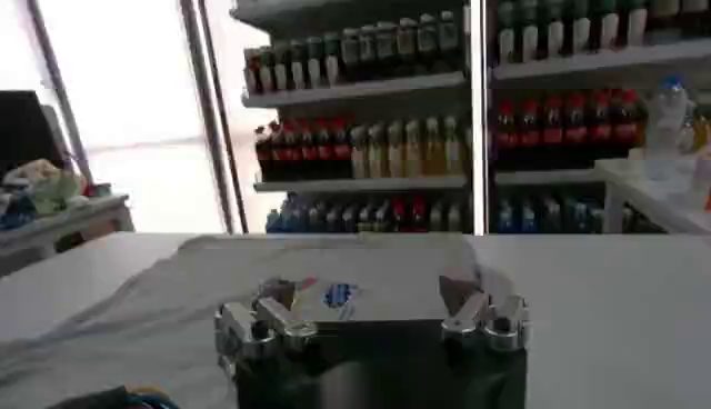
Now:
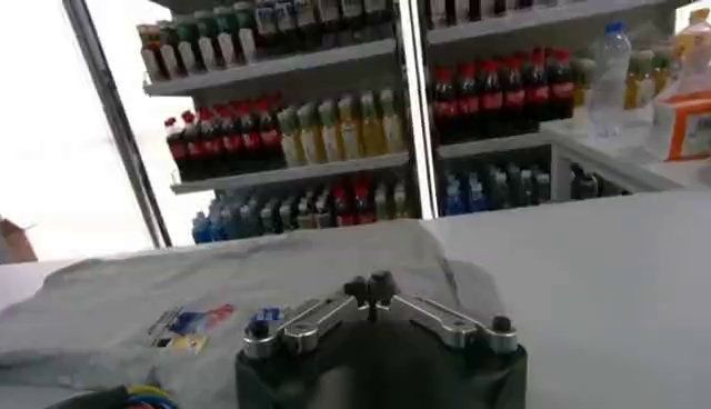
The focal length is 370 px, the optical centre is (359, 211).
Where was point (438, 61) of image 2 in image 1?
[503, 95]
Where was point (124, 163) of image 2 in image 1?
[213, 162]
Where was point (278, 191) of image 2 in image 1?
[343, 199]
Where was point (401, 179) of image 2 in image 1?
[457, 200]
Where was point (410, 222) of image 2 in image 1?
[457, 237]
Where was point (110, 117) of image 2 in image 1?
[207, 120]
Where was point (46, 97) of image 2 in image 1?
[158, 100]
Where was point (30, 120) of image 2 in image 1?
[144, 118]
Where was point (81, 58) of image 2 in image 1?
[190, 69]
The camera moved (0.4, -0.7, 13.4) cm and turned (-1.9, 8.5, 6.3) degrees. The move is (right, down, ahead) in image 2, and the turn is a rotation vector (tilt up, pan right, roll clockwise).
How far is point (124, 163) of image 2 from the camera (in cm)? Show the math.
In image 1: (213, 162)
Lens distortion: small
With the camera's turn undone = (213, 162) rotated by (1.9, -8.5, -6.3) degrees = (139, 166)
Disparity in x = 139 - 124 = 15 px
Pixels from centre = 139 - 359 = -220 px
Depth = (focal length * move right - pixels from centre * move ahead) / disparity = (370 * 0.4 - (-220) * 13.4) / 15 = (148 - (-2948)) / 15 = 3096 / 15 = 206.4 cm
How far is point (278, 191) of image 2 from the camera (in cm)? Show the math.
In image 1: (343, 199)
Lens distortion: small
With the camera's turn undone = (343, 199) rotated by (1.9, -8.5, -6.3) degrees = (285, 191)
Disparity in x = 285 - 278 = 7 px, too small to triangulate
Estimated depth ≈ 155.5 cm
